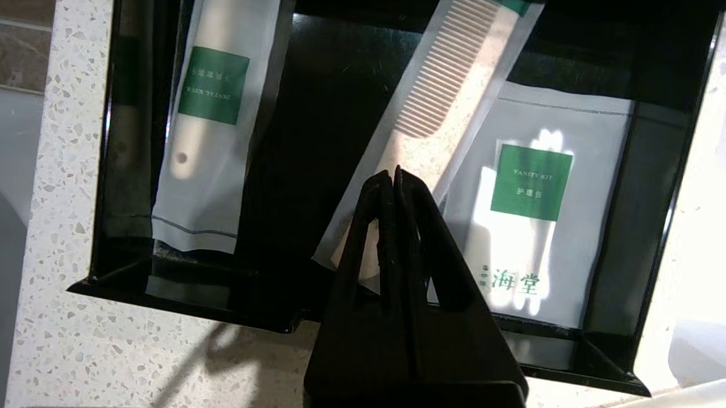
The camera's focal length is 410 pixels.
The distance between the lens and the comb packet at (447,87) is 17.2 centimeters.
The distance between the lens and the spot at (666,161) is 14.9 centimeters.
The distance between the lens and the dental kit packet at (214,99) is 17.1 centimeters.
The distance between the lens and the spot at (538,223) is 17.4 centimeters.
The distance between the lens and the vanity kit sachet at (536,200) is 17.3 centimeters.
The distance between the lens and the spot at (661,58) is 15.6 centimeters.
